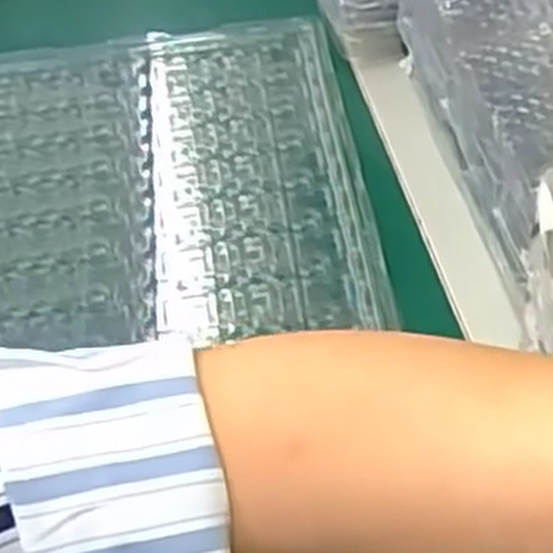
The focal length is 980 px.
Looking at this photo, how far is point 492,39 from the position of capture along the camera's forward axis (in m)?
0.59

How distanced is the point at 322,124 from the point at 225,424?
1.313 ft

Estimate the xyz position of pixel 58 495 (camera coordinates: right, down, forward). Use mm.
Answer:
(-54, 55, 255)

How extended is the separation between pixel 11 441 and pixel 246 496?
2.46 inches

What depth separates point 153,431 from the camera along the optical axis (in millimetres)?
266

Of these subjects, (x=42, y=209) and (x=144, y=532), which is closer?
(x=144, y=532)

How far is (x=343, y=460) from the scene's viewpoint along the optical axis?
256 millimetres

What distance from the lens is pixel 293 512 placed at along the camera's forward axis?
270mm

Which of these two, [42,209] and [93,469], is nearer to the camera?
[93,469]

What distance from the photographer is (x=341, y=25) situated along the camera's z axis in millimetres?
680

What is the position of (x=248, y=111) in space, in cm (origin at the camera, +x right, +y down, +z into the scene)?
(-1.7, -10.9, 65.7)

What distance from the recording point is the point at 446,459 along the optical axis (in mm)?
249

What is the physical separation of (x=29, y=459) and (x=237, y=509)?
5.6 centimetres

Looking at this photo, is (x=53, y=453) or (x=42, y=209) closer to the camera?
(x=53, y=453)

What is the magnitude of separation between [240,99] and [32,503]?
1.488 ft

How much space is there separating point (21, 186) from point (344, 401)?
0.42 meters

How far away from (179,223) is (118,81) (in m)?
0.17

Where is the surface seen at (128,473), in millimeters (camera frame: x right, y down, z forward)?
(-38, 51, 260)

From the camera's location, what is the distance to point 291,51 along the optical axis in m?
0.70

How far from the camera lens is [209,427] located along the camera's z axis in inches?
10.57

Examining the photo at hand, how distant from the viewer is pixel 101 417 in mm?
266
